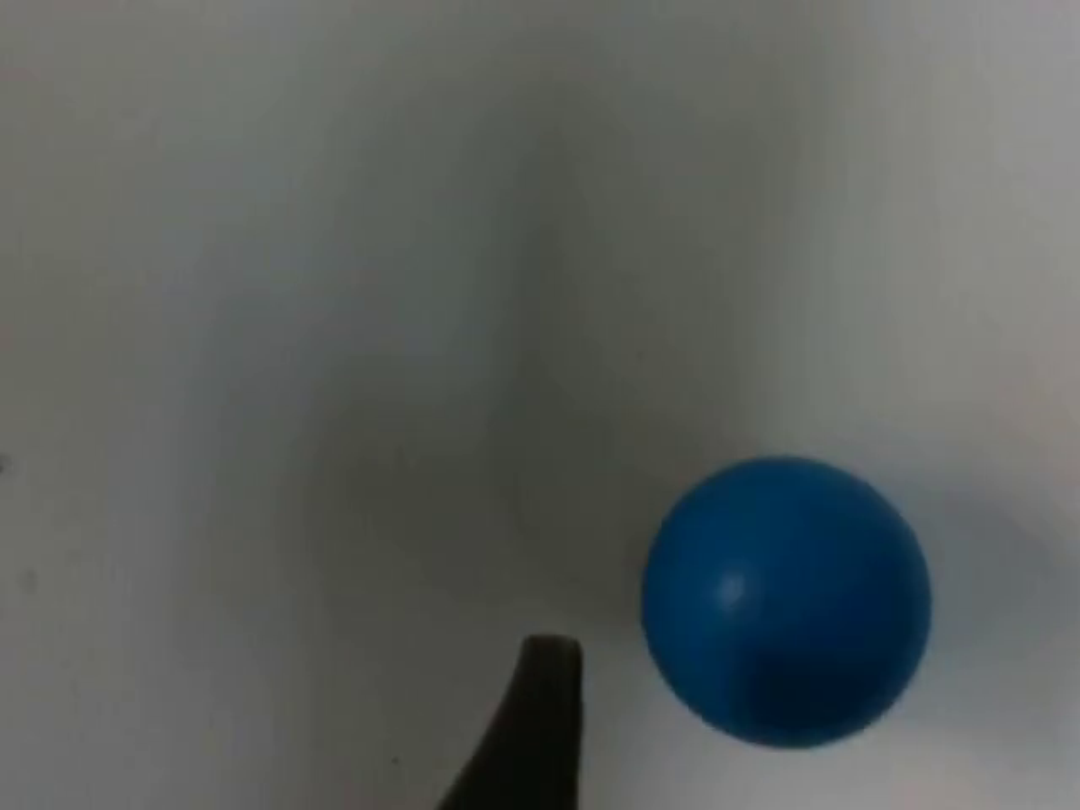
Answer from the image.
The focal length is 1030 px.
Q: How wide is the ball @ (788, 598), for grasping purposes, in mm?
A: roughly 43 mm
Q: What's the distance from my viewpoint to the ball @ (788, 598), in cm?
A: 14.9 cm or so.
